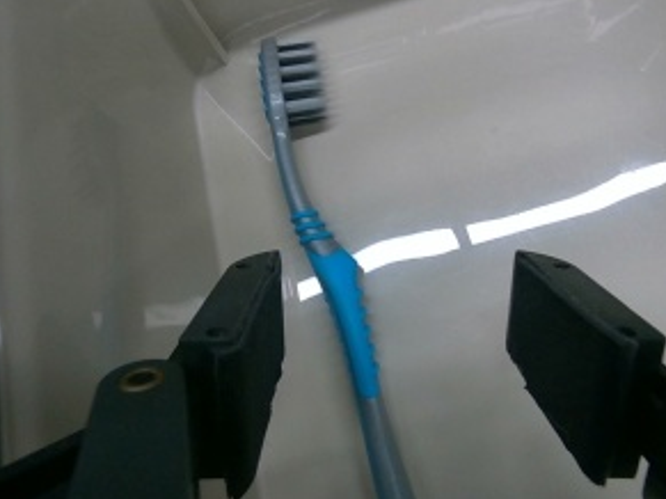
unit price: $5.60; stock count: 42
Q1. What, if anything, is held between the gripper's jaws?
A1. Nothing, the jaws are open

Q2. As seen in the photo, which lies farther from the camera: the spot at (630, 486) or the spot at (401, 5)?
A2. spot at (401, 5)

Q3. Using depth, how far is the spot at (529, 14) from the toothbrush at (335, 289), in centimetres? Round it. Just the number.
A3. 10

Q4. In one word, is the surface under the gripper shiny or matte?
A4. Shiny

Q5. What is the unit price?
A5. $5.60

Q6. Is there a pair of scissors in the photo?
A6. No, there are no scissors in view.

